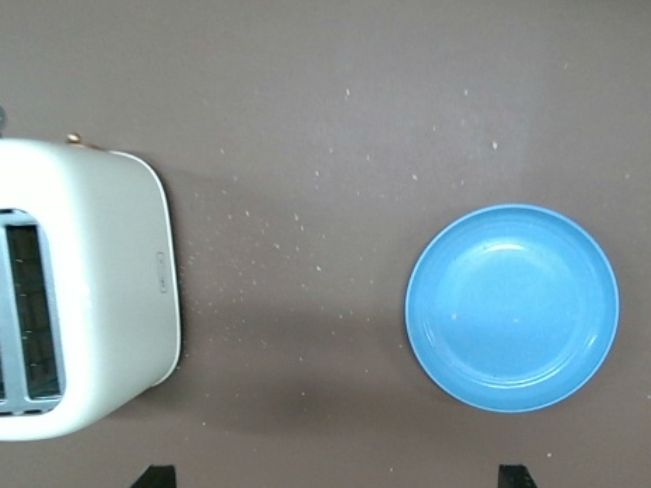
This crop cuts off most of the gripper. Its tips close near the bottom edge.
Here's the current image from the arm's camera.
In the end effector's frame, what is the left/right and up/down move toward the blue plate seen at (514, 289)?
144 millimeters right; 13 millimeters up

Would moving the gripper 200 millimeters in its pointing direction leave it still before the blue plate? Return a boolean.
true

